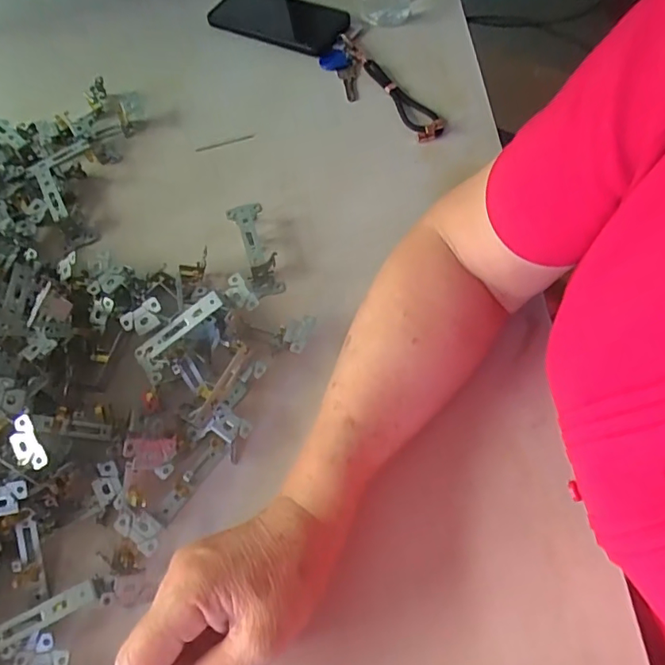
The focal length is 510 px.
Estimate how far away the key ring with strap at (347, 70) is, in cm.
55.8
